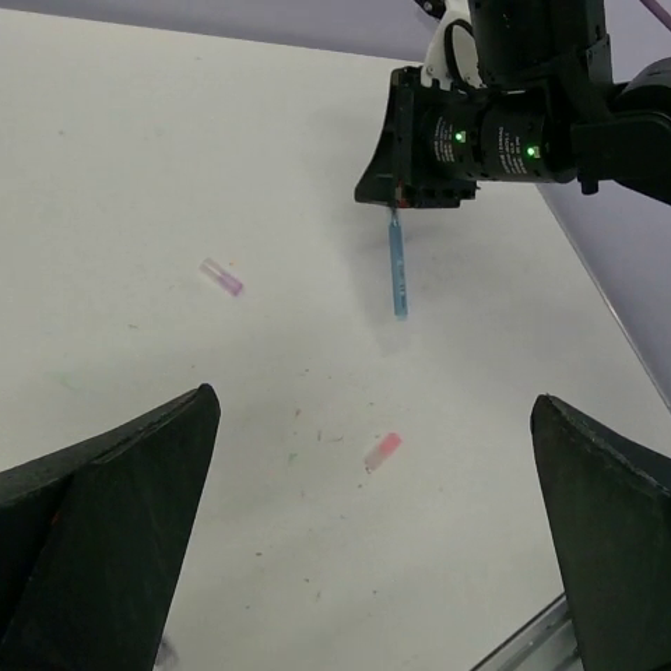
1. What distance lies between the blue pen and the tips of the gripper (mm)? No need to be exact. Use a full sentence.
Measured from the fingertips, the blue pen is 426mm away.
